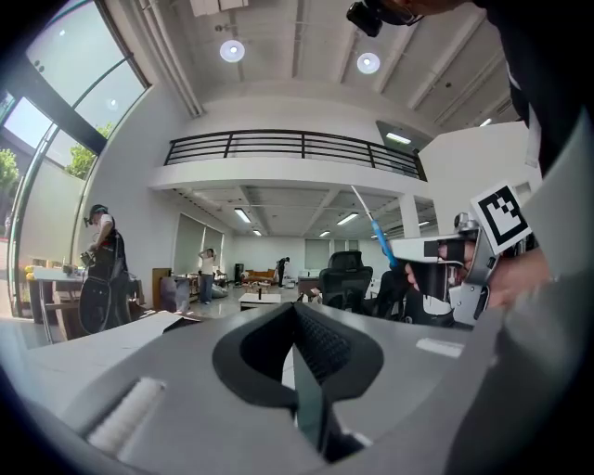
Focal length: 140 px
<question>Give me the range from the camera to the point at (200, 288). Give it in m.</question>
<answer>3.39m</answer>
<question>is the camera less than 3m away from the point at (245, 273)
(Y/N)</question>
<answer>N</answer>
<question>What depth does the camera see the point at (197, 119) at, in m?</question>
<answer>2.59m</answer>
<question>Estimate the camera's range to the point at (262, 271). Give it in m.</question>
<answer>6.30m</answer>
<question>Determine whether the point at (205, 225) is positioned farther from the camera than the point at (259, 178). (Y/N)</question>
<answer>Y</answer>
<question>If you measured straight from the point at (197, 119) to the point at (262, 271) with a ruler, what would you get, in m?</question>
<answer>6.09m</answer>
<question>Can you tell how far the point at (240, 144) is from the camera, in m?</question>
<answer>2.42m</answer>
